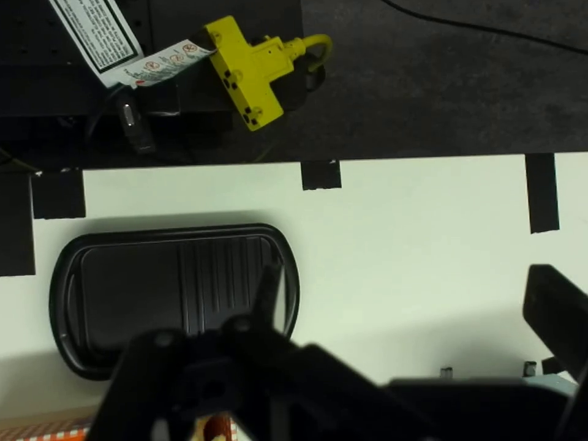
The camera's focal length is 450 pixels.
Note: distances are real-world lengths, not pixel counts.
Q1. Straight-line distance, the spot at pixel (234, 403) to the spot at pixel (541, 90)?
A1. Around 1681 mm

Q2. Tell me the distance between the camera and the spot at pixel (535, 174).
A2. Around 619 mm

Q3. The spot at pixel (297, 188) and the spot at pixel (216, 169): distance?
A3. Around 98 mm

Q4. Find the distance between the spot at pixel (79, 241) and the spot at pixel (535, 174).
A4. Around 586 mm

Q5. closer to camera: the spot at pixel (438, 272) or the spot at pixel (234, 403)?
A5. The spot at pixel (234, 403)

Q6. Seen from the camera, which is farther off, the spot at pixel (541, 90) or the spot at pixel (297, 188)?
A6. The spot at pixel (541, 90)

